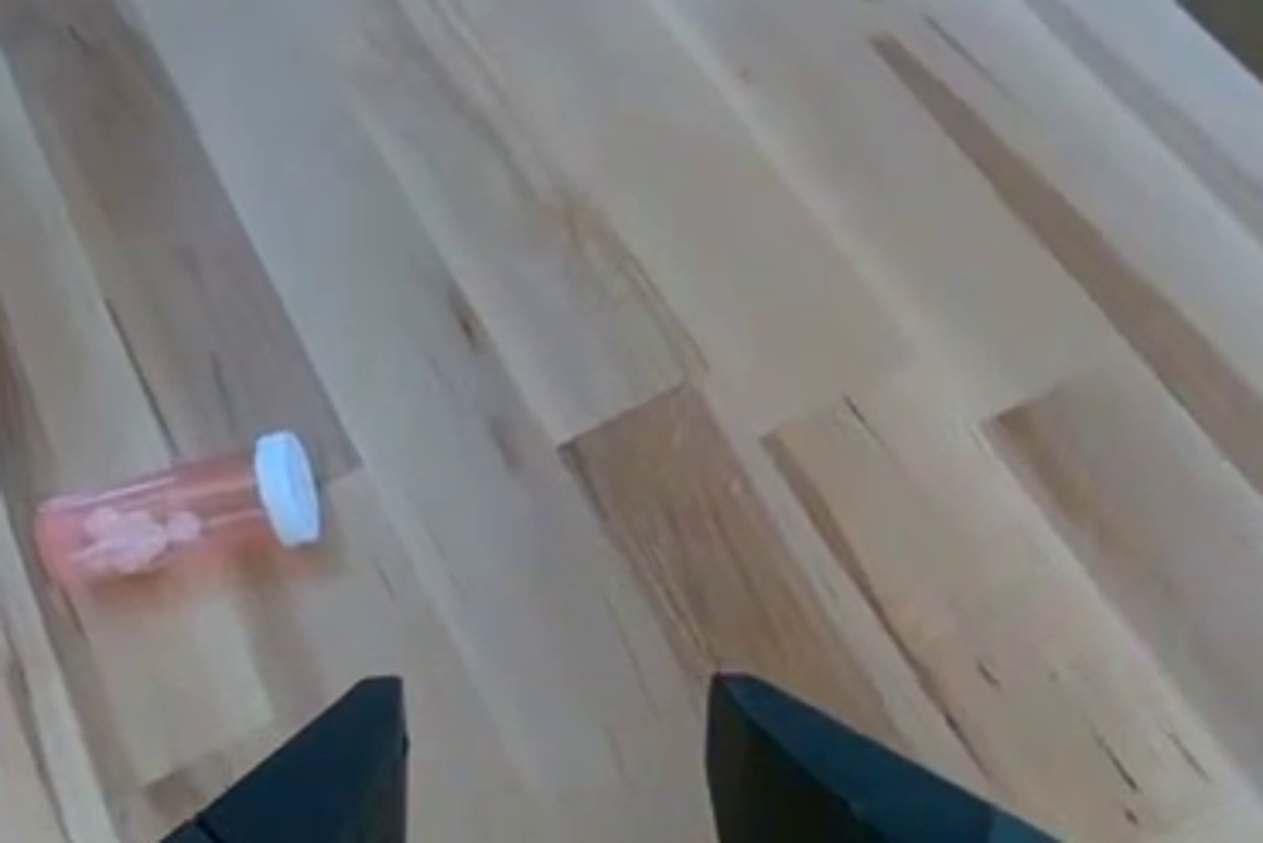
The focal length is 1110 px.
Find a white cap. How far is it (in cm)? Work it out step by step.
Position in the image: (285, 462)
Edge pixels: (273, 433), (301, 542)
Size in pixels = sqrt((301 - 273)^2 + (542 - 433)^2) = 113 px
True size: about 2.6 cm
Distance from the camera = focal length * true size / size in pixels = 1110 * 2.6 / 113 = 25.5 cm
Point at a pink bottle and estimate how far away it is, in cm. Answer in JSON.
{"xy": [230, 499], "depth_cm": 27.9}
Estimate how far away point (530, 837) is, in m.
0.242
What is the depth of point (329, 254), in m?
0.305
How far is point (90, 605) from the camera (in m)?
0.275
